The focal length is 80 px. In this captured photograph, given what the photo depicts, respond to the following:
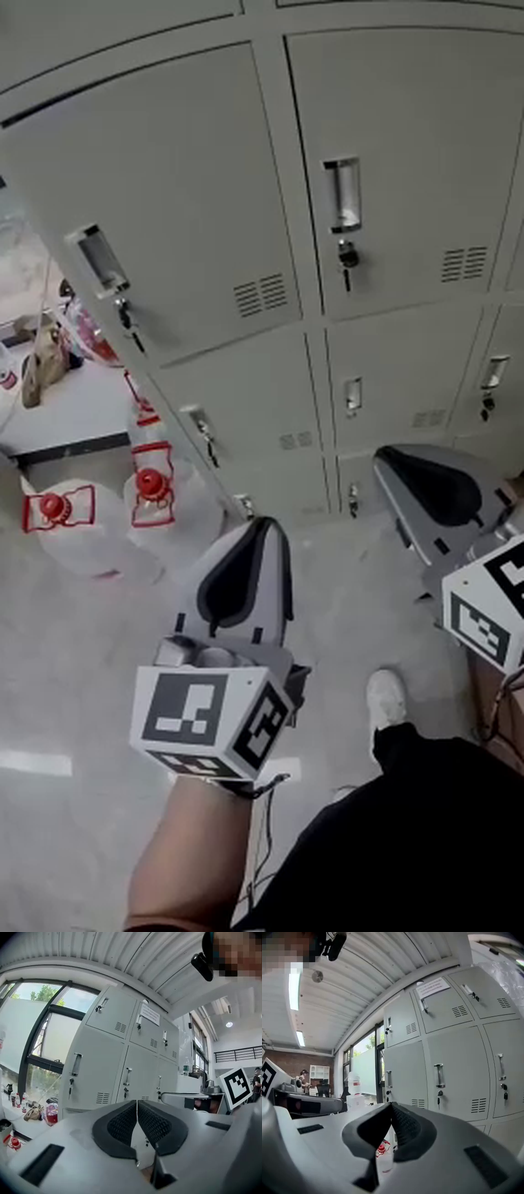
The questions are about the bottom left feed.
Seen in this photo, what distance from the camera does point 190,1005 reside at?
1.05 m

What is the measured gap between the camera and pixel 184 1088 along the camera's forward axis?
2.190 feet

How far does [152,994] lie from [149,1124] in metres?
1.85

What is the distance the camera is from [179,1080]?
70.4 cm

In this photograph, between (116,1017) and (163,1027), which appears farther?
(163,1027)

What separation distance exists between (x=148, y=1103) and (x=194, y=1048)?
375.2 centimetres

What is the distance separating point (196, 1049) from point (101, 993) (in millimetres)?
4004

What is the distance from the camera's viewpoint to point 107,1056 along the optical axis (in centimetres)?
42.4

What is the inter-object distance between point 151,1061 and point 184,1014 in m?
1.62

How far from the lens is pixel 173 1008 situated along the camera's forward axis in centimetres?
136.8

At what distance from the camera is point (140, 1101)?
0.328 ft

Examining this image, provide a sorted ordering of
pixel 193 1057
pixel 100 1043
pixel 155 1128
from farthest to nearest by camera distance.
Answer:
pixel 193 1057, pixel 100 1043, pixel 155 1128

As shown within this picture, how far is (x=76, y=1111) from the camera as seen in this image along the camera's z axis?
32.9 cm

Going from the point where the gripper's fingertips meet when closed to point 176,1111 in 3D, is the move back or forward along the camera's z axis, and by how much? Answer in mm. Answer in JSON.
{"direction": "back", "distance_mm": 40}

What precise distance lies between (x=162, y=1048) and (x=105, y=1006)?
0.57 meters

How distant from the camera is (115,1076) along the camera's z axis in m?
0.45

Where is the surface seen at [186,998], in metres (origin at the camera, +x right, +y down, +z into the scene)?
(1.097, -1.299, 1.063)

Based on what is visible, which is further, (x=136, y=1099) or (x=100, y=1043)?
(x=136, y=1099)

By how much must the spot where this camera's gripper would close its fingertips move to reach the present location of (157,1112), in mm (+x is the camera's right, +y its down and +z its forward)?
(14, 0, -39)

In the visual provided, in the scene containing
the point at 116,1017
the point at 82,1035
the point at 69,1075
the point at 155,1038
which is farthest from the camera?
the point at 155,1038

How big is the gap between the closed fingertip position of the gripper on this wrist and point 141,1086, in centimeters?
42.0

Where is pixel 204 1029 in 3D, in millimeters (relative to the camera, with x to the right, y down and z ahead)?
(4713, -2234, 3601)

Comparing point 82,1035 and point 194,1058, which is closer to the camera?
point 82,1035

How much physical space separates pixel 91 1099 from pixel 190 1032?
9.613 ft

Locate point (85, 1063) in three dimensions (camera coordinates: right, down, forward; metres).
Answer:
(-0.224, 0.004, 0.356)

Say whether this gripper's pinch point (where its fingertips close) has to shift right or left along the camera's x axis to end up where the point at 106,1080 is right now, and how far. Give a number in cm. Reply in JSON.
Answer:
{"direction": "left", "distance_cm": 15.1}

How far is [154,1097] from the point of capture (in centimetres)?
55.8
